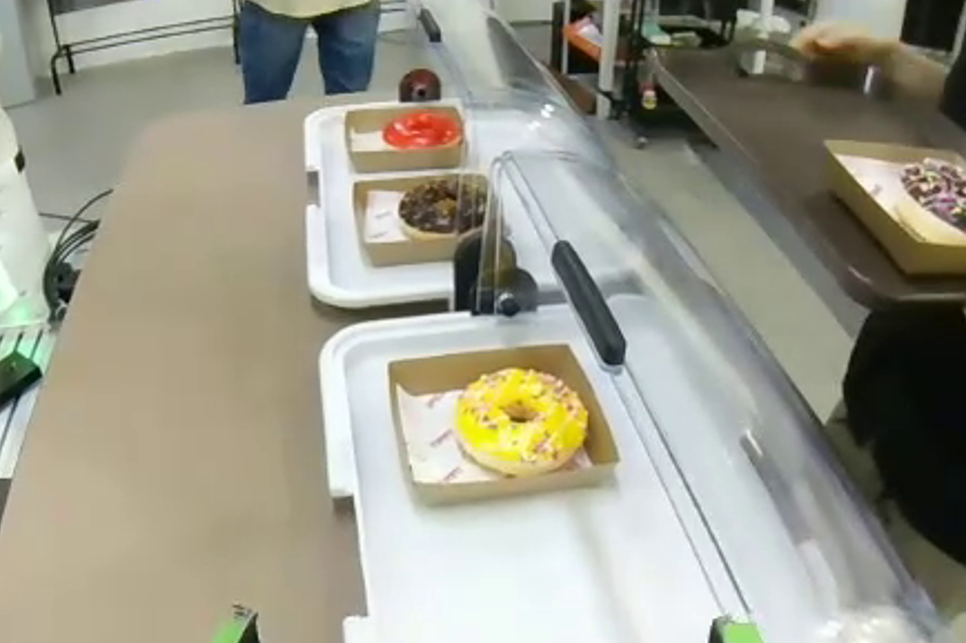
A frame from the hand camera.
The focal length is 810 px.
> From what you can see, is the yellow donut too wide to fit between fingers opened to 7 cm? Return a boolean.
True
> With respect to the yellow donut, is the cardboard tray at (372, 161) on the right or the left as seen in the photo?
Left
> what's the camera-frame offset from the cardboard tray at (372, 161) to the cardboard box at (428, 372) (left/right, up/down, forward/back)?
7 cm to the right, 26 cm down, 28 cm back
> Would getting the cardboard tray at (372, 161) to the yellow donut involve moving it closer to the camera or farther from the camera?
Closer
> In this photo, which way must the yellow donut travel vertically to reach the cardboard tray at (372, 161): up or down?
Up
